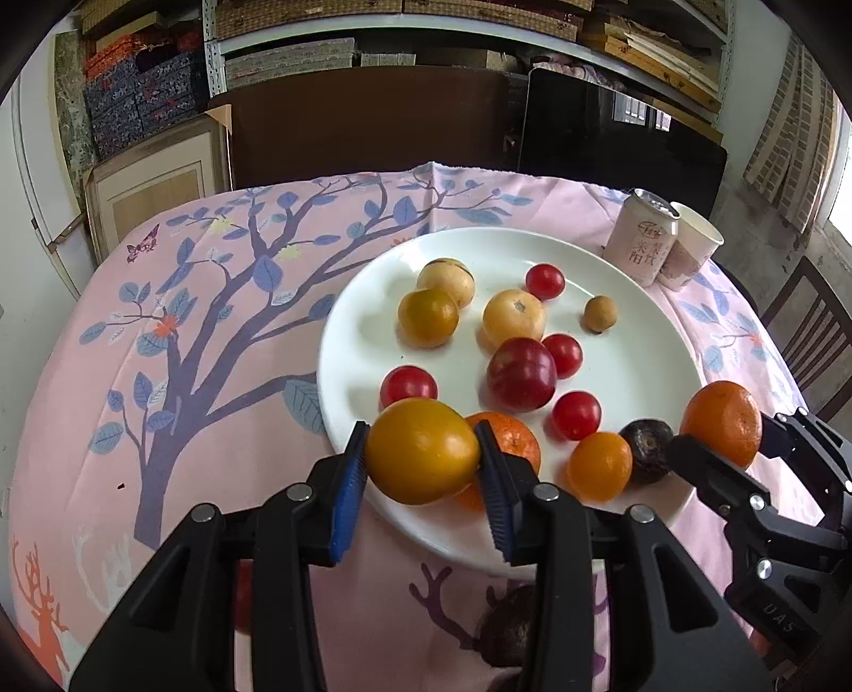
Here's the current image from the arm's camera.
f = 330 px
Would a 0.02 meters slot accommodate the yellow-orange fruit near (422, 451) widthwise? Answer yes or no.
no

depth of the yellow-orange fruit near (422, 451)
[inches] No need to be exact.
Depth: 4 inches.

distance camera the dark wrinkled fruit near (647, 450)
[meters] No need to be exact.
It's roughly 0.14 meters from the lens.

